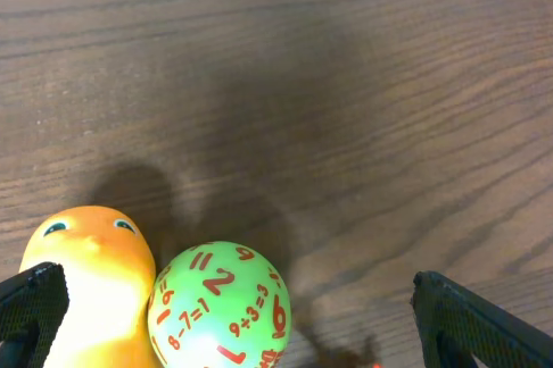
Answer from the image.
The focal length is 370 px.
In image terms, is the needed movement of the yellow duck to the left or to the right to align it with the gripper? Right.
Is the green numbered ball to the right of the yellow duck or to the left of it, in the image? Right.
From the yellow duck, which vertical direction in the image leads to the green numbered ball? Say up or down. Down.
